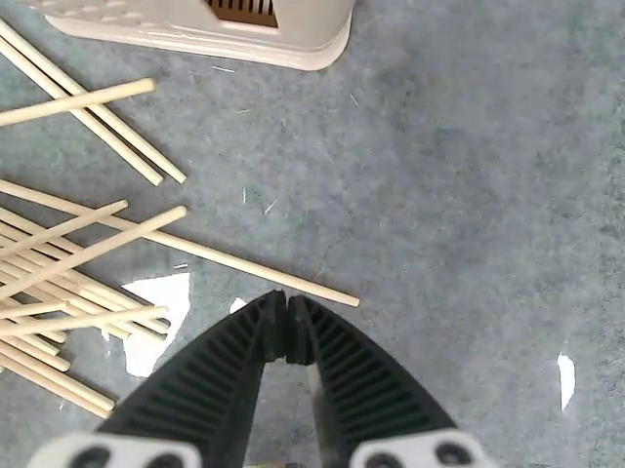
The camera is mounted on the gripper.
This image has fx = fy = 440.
camera-to-grey felt-like table covering at <468, 195> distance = 231 mm.
pixel <169, 409> depth value = 85 mm.
pixel <472, 381> distance from viewpoint = 253 mm.
pixel <607, 136> camera range = 227 mm.
pixel <522, 95> camera distance = 222 mm.
estimated depth of pixel <187, 327> = 242 mm.
